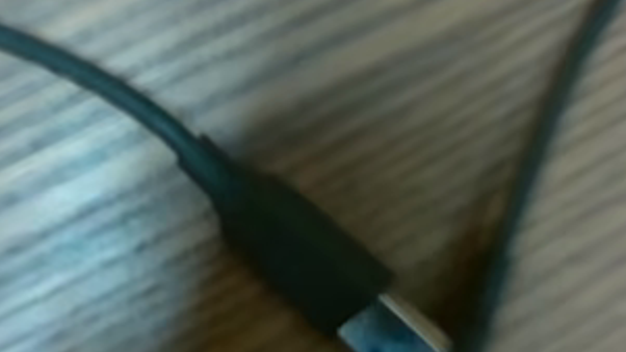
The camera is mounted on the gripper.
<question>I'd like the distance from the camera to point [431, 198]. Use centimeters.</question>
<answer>Depth: 11.3 cm.</answer>
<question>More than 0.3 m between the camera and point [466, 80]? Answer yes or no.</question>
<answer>no</answer>
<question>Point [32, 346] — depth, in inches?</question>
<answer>Approximately 4.2 in.</answer>
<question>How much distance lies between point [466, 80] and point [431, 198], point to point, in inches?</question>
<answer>I get 0.8 in.</answer>
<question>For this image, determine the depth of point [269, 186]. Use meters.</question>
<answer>0.107 m, roughly.</answer>
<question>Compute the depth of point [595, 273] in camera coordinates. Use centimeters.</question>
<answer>Close to 11.6 cm.</answer>
